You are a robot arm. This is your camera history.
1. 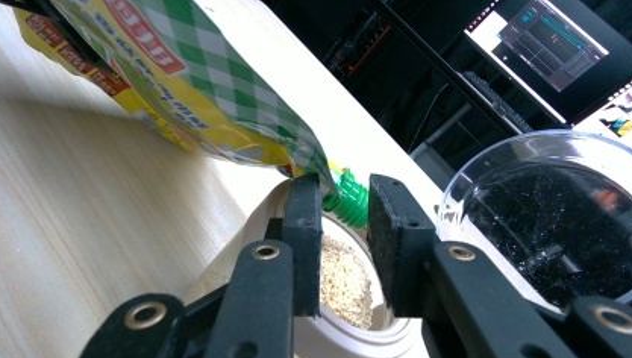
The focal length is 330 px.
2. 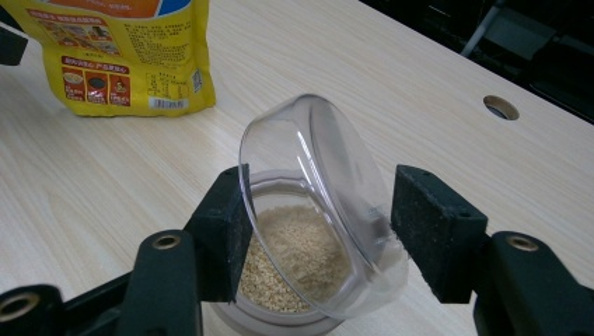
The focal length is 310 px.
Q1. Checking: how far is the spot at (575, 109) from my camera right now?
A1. About 89.3 cm.

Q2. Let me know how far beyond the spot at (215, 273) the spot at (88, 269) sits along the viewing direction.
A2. About 12.5 cm.

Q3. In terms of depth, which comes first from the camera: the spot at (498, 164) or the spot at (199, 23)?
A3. The spot at (199, 23).

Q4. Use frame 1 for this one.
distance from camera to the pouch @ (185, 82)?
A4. About 14.1 cm.

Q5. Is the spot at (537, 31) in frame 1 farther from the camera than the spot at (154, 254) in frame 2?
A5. Yes.

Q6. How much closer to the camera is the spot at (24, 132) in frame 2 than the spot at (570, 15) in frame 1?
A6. 120.4 cm.

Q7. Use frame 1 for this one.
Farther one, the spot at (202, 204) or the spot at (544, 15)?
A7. The spot at (544, 15).

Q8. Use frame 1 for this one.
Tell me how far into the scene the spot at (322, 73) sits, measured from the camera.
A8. About 58.9 cm.

